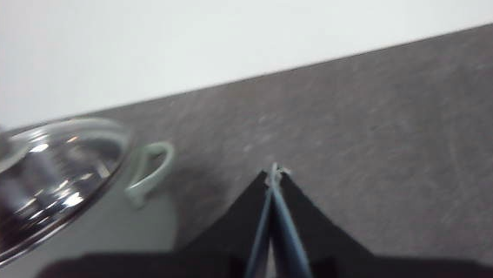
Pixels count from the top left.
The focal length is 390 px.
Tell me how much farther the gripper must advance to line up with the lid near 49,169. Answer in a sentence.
To be level with the lid near 49,169, the gripper must still advance 27.6 centimeters.

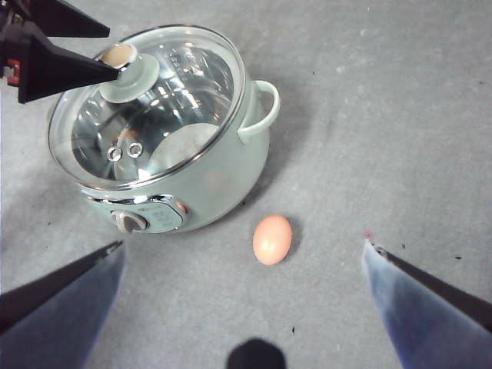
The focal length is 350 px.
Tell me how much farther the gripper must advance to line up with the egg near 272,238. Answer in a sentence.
To be level with the egg near 272,238, the gripper must still advance 21.6 centimeters.

